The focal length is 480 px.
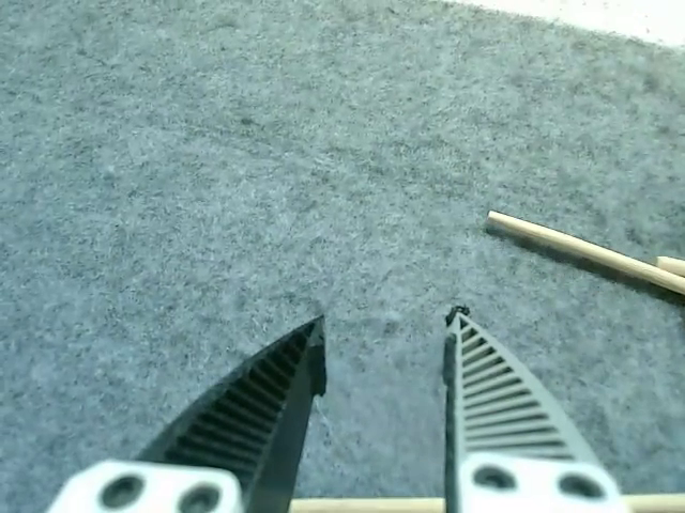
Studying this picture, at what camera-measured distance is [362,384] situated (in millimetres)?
164

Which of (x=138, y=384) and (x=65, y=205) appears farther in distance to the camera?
(x=65, y=205)

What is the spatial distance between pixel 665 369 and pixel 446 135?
117 mm

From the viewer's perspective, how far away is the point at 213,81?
226 mm

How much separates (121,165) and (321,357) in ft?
0.46

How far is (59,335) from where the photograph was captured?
0.591 ft

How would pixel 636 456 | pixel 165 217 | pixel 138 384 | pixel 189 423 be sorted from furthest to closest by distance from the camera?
pixel 165 217 > pixel 138 384 > pixel 636 456 > pixel 189 423

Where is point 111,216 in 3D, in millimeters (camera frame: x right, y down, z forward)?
(-95, -16, 200)

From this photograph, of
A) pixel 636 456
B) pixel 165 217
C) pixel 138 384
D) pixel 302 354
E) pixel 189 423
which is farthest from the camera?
pixel 165 217

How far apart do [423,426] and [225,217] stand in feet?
0.36

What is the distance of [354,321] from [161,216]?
3.59 inches

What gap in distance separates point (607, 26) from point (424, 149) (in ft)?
0.36

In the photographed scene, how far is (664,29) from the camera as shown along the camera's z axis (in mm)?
220

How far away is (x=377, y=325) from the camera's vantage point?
0.17 meters

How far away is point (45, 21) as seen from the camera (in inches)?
9.89

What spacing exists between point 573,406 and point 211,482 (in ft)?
0.41

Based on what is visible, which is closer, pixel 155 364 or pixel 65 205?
pixel 155 364

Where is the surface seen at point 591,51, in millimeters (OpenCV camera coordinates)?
(112, -92, 218)

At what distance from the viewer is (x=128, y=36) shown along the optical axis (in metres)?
0.24

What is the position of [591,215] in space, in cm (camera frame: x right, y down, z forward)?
(9.5, -1.5, 18.4)

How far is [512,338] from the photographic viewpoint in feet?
0.55

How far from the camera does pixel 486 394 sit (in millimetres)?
98

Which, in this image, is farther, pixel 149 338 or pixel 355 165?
pixel 355 165
